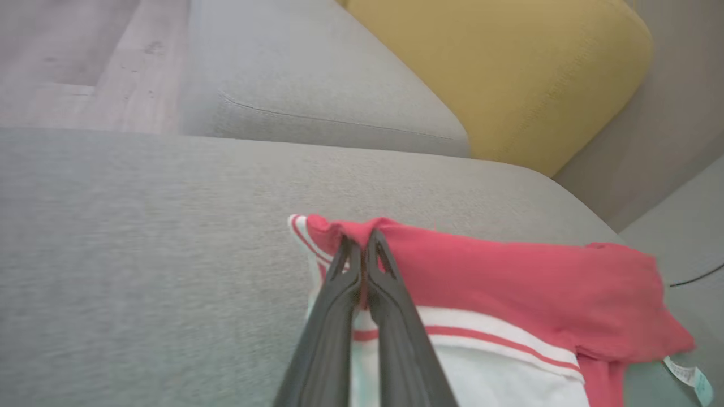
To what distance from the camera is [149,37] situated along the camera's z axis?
1068mm

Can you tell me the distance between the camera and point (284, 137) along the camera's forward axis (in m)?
0.405

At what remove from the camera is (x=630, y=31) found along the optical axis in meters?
0.487

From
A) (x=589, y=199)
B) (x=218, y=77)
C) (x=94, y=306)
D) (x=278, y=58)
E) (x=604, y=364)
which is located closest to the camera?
(x=94, y=306)

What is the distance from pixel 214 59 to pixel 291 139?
183 millimetres

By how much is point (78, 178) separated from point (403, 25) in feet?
3.246

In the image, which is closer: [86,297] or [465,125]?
[86,297]

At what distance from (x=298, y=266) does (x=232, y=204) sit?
67mm

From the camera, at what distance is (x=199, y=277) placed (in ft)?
0.478

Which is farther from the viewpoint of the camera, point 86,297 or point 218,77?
point 218,77

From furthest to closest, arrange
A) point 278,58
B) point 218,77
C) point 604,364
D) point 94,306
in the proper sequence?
point 278,58 > point 218,77 > point 604,364 > point 94,306

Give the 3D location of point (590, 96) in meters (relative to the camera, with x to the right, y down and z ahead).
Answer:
(0.470, -0.247, 0.551)

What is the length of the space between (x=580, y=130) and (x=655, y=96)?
188 mm

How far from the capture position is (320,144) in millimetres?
435

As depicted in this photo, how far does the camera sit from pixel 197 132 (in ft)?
1.295

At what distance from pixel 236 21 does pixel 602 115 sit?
32.04 inches

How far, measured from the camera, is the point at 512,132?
23.79 inches

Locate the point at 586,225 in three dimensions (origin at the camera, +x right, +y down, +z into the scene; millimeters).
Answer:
(345, 14, 415)

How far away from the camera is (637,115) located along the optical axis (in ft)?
2.072

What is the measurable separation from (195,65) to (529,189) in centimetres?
57.1

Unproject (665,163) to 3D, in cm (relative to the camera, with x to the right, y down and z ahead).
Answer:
(69.6, -12.3, 59.9)

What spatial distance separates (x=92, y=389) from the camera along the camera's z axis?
0.101m

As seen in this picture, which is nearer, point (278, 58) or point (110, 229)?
point (110, 229)
